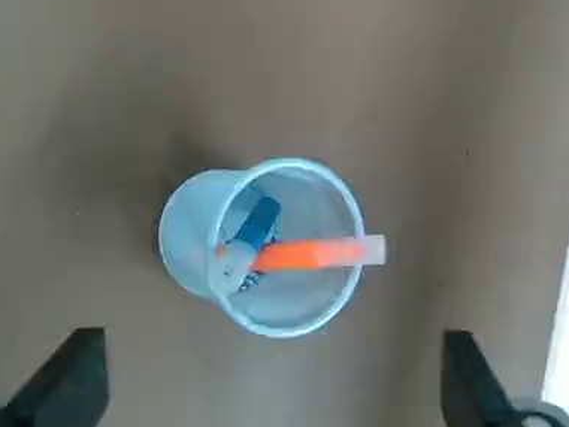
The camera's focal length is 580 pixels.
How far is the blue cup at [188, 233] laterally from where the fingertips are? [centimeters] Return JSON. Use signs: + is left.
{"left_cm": 5.9}
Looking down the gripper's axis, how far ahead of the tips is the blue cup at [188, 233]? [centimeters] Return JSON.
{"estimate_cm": 15.7}
